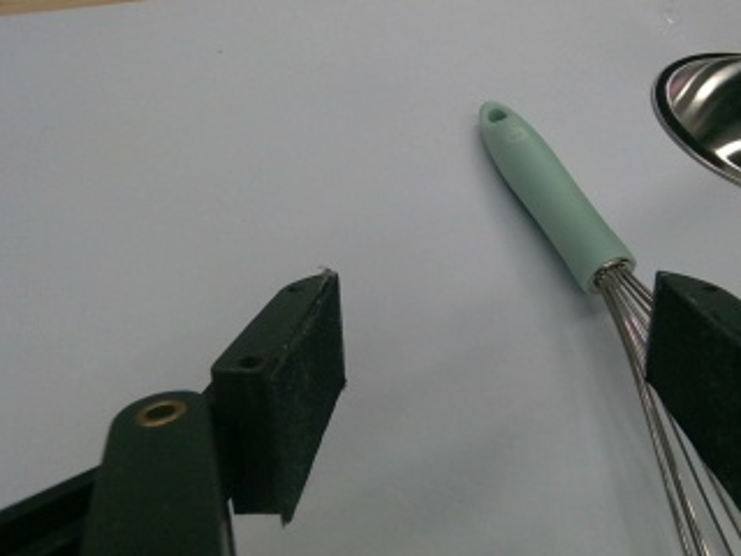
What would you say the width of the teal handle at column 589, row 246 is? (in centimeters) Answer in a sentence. The width across the teal handle at column 589, row 246 works out to 2.1cm.
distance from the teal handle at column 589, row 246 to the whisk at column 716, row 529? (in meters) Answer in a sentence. The distance of the teal handle at column 589, row 246 from the whisk at column 716, row 529 is about 0.099m.
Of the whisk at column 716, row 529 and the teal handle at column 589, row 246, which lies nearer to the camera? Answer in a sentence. Between the teal handle at column 589, row 246 and the whisk at column 716, row 529, the nearer to the camera turns out to be the whisk.
